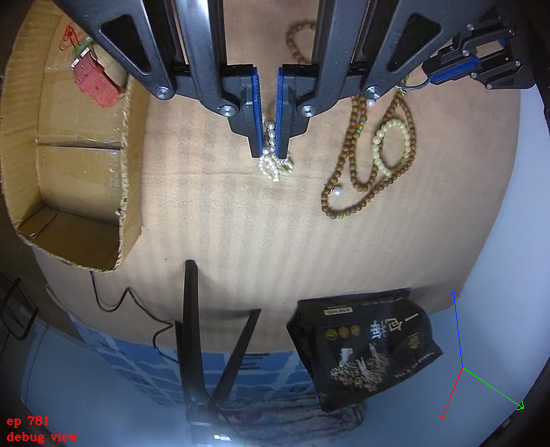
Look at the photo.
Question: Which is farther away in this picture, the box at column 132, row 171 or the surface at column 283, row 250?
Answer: The surface at column 283, row 250.

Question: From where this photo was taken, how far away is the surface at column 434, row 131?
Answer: 0.185 m.

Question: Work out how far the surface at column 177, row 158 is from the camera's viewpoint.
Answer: 0.162 m.

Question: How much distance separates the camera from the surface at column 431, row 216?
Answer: 0.244 m.

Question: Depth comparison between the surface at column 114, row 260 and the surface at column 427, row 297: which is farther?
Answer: The surface at column 427, row 297.

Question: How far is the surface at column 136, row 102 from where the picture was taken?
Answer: 0.101 m.

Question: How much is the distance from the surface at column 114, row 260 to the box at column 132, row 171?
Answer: 0.080 m.

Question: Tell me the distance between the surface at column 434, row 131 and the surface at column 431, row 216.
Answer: 0.125 m.

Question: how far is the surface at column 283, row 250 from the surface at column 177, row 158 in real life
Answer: 0.141 m.

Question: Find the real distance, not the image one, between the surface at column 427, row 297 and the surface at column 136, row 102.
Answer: 0.578 m.

